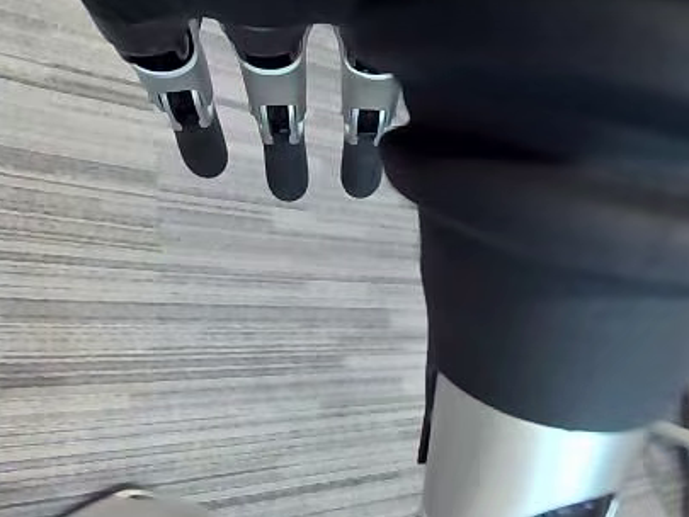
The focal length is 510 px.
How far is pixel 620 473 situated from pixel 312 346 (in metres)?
0.61

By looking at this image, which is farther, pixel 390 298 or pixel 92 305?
pixel 390 298

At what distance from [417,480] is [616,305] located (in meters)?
0.68

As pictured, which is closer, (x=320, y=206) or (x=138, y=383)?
(x=138, y=383)

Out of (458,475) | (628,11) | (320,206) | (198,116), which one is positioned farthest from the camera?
(320,206)

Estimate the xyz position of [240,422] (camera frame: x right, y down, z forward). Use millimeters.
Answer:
(-118, 188, 601)

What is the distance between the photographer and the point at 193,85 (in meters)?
0.14

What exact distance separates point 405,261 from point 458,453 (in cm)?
72.0

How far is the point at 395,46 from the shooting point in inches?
2.38

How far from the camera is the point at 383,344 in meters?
0.72

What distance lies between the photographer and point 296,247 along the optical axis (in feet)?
2.34

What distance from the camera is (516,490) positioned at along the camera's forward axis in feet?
0.24

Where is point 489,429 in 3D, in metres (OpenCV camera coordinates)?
(0.020, 0.024, 0.071)

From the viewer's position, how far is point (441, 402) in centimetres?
7.8

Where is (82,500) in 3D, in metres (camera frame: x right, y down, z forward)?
(-0.245, 0.228, 0.508)

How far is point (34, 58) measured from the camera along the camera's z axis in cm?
63.8

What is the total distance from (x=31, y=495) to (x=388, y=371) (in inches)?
16.20

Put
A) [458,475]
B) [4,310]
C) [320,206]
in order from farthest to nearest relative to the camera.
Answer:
1. [320,206]
2. [4,310]
3. [458,475]

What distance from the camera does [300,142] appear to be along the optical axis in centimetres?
17.3

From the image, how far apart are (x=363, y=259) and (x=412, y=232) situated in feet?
0.37

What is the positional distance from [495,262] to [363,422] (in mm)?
641

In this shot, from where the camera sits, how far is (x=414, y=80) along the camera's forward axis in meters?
0.06

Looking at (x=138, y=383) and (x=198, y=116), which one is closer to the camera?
(x=198, y=116)
